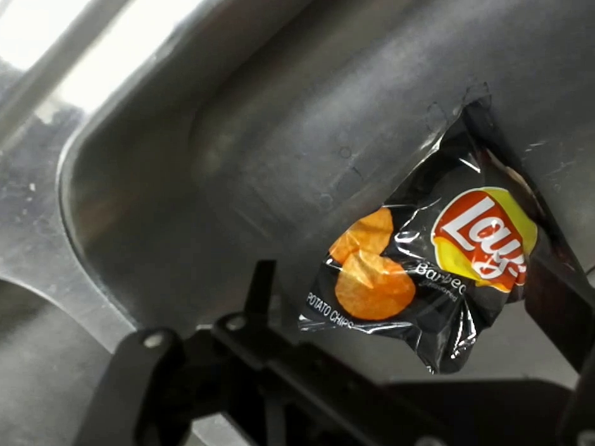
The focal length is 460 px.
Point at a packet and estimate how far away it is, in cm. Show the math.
Position in the image: (423, 271)
Edges: (380, 207), (495, 318)
Size in pixels = sqrt((495 - 380)^2 + (318 - 207)^2) = 160 px
Actual size: about 8.8 cm
Depth = focal length * actual size / size in pixels = 460 * 8.8 / 160 = 25.3 cm
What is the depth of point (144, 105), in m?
0.175
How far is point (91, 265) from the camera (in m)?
0.190
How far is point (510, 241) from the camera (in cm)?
23.4
